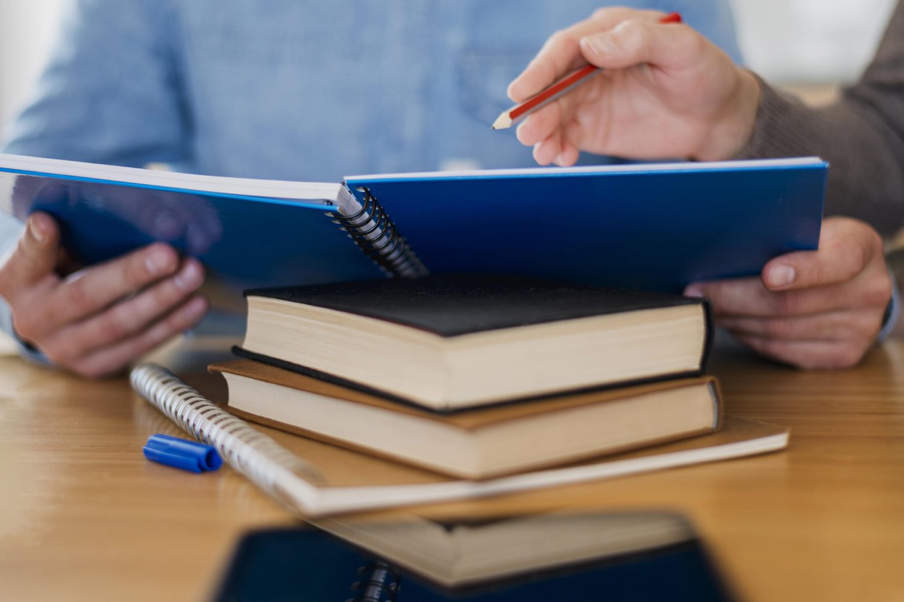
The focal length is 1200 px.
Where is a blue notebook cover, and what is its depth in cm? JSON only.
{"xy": [610, 220], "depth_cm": 49.4}
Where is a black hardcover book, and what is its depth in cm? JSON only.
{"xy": [478, 336], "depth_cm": 40.9}
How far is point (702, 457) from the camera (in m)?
0.443
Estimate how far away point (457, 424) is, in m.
0.393
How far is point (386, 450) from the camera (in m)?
0.428
